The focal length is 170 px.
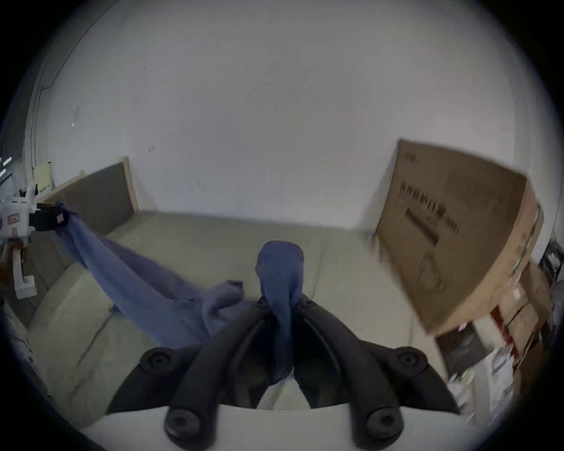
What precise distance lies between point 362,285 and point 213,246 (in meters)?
0.55

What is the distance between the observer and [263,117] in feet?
1.96

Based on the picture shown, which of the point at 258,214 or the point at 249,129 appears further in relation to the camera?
the point at 258,214

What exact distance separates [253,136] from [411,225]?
72.4cm

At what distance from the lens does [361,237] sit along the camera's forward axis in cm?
73.1

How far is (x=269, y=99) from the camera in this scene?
556 mm

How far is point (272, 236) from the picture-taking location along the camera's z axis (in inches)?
27.38

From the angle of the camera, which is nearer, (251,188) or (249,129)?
(249,129)

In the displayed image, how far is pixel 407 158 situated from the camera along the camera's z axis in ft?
1.71

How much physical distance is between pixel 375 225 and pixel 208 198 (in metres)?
0.88

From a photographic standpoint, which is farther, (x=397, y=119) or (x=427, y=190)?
(x=397, y=119)

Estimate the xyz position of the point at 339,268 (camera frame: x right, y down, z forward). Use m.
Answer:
(0.200, 0.148, 0.546)

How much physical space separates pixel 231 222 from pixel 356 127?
0.71 metres

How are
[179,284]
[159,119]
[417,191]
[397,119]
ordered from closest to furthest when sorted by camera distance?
[179,284]
[417,191]
[397,119]
[159,119]

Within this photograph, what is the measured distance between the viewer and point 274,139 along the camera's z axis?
25.20 inches

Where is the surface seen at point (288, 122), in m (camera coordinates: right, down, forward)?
(0.028, -0.422, 0.600)

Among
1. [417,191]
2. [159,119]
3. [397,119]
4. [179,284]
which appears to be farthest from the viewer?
[159,119]

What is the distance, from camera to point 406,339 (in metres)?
0.29

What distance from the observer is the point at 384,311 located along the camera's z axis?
38.1 cm

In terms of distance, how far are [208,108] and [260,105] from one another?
245mm

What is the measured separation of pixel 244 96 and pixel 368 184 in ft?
2.22

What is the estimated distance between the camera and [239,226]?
2.477 feet

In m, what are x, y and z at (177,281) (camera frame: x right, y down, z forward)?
(-0.307, 0.164, 0.412)
